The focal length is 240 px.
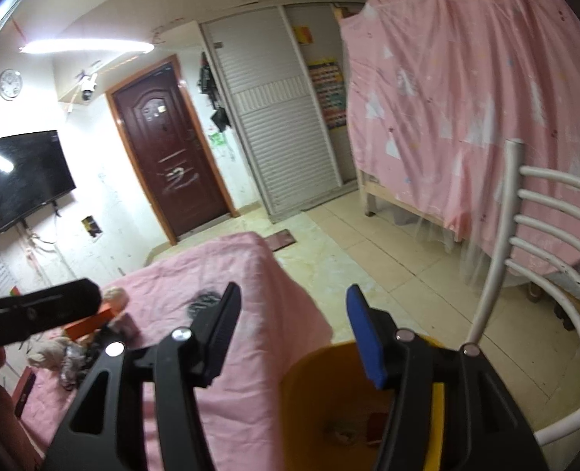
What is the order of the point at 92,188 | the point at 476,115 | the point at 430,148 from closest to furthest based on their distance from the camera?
the point at 476,115 → the point at 430,148 → the point at 92,188

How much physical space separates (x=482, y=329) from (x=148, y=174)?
2945mm

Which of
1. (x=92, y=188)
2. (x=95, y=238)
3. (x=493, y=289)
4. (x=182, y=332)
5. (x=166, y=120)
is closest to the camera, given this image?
(x=182, y=332)

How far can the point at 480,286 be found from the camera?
84.5cm

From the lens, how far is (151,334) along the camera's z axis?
0.245 metres

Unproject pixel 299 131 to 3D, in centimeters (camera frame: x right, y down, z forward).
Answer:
(7.9, -92.3, 196.9)

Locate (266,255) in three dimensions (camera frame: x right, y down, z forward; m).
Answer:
(-0.035, 0.030, 0.350)

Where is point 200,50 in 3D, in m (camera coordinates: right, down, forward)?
(-0.966, -1.977, 1.834)

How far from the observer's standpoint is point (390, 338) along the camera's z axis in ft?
0.242

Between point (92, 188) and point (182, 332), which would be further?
point (92, 188)

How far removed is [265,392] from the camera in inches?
6.25

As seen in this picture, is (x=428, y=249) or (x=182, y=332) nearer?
(x=182, y=332)

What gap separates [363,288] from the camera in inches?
47.79

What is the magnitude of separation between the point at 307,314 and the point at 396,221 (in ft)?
4.675

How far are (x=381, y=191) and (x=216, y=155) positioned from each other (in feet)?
5.845

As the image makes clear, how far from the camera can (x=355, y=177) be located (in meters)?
2.348

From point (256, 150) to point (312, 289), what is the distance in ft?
4.162

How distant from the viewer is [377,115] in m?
1.231

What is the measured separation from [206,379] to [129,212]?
9.654 ft

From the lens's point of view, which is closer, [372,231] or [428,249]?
[428,249]

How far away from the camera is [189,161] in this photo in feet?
8.014

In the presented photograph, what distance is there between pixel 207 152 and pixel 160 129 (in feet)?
2.144

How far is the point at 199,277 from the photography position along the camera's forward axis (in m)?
0.325
